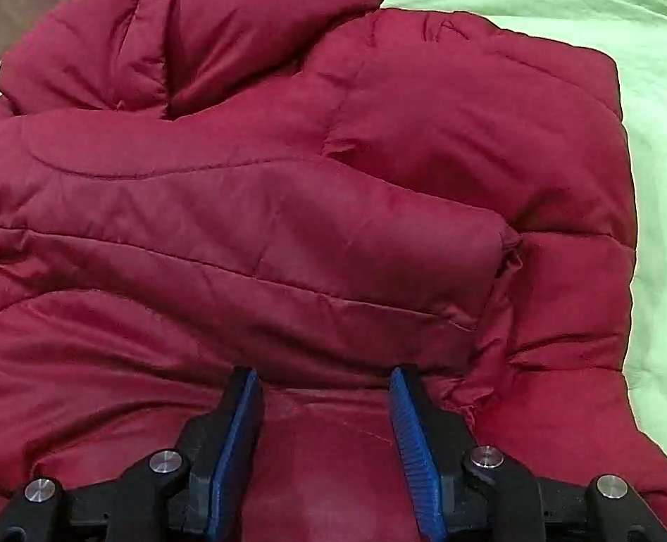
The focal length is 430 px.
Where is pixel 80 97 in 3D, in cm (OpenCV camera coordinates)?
(-13.7, -9.4, 19.5)

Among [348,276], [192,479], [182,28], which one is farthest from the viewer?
[182,28]

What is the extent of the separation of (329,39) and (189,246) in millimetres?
139

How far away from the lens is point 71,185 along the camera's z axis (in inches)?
4.44

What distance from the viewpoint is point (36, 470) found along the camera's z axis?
3.77 inches

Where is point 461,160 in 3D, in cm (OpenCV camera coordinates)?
(3.5, -3.0, 11.2)

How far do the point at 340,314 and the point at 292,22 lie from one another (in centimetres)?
15.7

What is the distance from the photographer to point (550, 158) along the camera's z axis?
0.107 metres

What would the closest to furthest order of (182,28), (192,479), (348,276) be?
(192,479) → (348,276) → (182,28)

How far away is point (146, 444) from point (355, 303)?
0.065m

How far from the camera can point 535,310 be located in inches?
4.18

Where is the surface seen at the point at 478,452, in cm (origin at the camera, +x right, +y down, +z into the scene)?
(2.7, 3.4, 7.4)

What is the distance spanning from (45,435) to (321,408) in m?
0.080

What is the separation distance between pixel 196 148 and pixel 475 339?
0.090 meters

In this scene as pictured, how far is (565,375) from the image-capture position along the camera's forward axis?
0.332 feet

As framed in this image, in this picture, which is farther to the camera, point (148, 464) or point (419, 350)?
point (419, 350)

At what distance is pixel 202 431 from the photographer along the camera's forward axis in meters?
0.082

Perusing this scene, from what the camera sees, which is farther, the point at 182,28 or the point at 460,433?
the point at 182,28

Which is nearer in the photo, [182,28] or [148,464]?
[148,464]

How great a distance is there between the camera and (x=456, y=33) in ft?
0.568

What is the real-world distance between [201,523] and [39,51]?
0.265 metres

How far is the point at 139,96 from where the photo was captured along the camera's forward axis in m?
0.195

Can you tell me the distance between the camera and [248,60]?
0.632 ft
